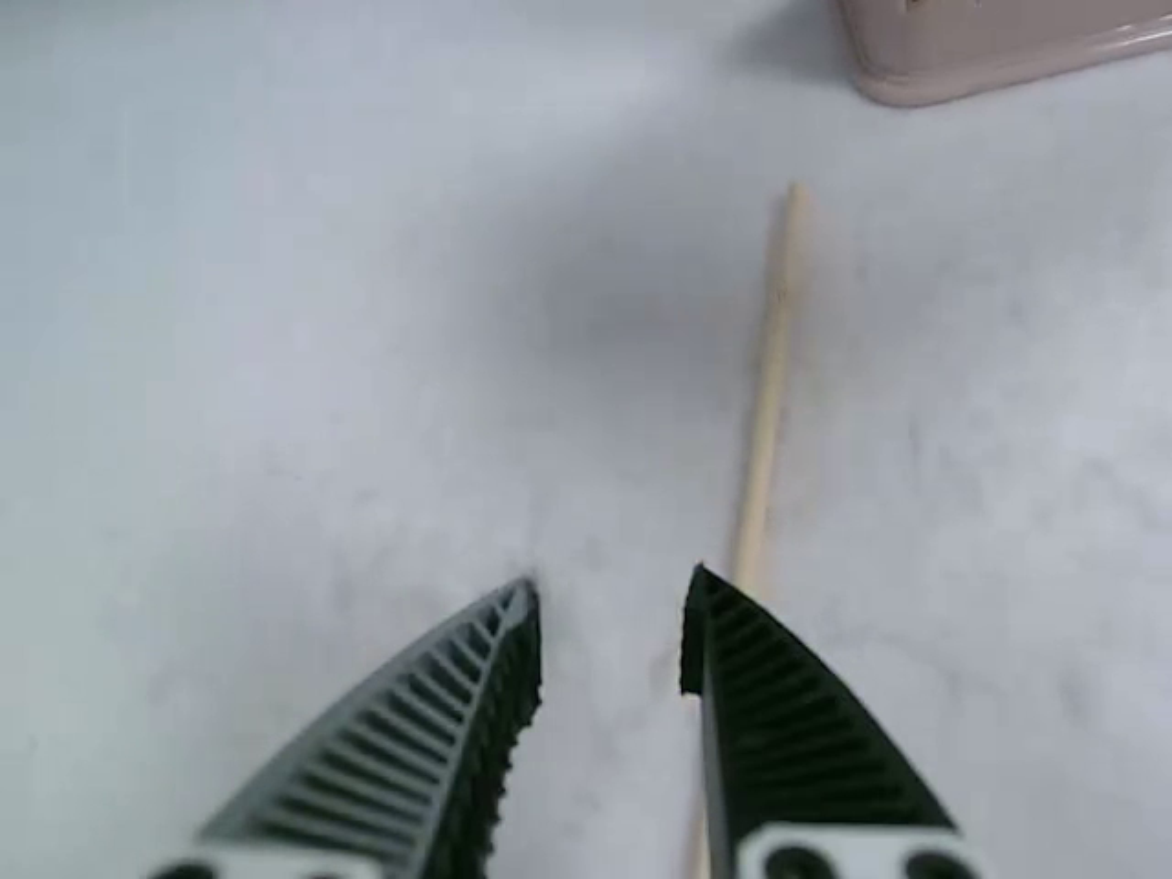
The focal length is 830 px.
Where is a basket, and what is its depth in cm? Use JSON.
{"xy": [989, 44], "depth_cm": 18.9}
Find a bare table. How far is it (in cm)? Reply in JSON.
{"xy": [277, 275], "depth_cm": 22.4}
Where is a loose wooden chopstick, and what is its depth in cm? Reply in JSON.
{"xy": [768, 385], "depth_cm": 18.3}
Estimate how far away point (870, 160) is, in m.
0.20
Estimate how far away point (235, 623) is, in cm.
19.2
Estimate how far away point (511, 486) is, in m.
0.19
